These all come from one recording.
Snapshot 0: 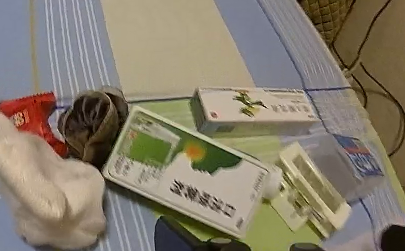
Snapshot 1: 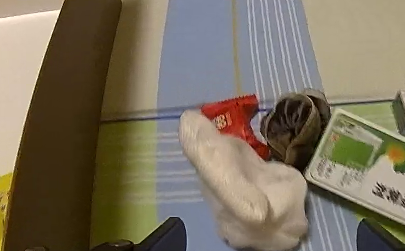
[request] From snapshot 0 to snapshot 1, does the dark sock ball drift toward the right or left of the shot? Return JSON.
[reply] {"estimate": "right"}
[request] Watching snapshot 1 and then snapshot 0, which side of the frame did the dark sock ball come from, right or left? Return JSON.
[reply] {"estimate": "right"}
